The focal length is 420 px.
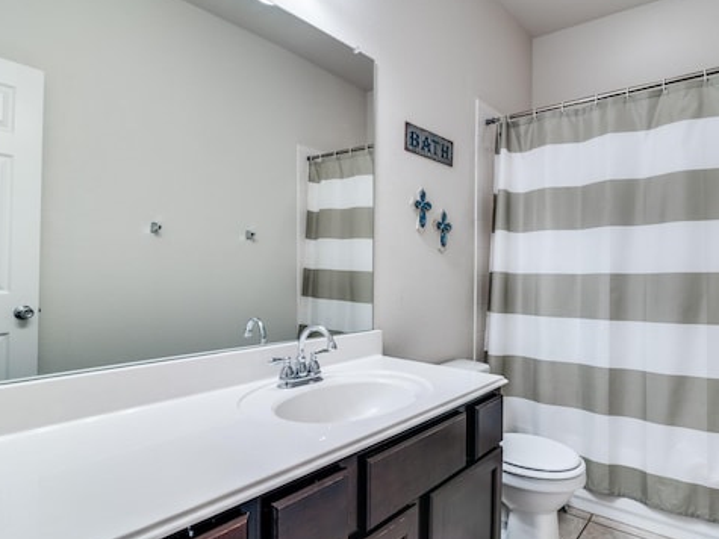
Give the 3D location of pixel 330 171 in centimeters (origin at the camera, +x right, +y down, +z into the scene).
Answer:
(-10, -35, 157)

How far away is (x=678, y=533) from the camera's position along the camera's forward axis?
1714 millimetres

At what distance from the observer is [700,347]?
1648 millimetres

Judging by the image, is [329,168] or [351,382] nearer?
[351,382]

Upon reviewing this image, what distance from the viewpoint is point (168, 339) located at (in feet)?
3.77

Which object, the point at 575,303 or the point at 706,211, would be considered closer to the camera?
the point at 706,211

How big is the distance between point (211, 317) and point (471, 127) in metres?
1.62

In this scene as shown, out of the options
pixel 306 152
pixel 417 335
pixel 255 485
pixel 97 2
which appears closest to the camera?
pixel 255 485

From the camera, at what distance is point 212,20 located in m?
1.27

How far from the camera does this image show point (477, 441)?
1183 mm

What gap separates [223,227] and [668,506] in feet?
6.93

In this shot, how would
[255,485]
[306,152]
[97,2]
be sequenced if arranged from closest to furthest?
[255,485], [97,2], [306,152]

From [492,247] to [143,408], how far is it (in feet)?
5.83

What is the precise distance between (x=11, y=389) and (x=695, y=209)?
2.29 m

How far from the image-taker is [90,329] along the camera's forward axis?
103cm

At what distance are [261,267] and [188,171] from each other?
1.14 feet

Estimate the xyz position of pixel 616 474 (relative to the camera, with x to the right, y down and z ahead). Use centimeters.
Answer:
(119, 94, 184)

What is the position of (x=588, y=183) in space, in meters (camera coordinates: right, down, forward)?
(1.09, -0.41, 1.94)

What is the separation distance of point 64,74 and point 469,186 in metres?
1.70

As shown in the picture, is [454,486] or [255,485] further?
[454,486]

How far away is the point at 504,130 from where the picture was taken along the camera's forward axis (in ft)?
7.28

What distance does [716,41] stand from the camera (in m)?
2.13

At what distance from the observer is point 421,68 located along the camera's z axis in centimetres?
187
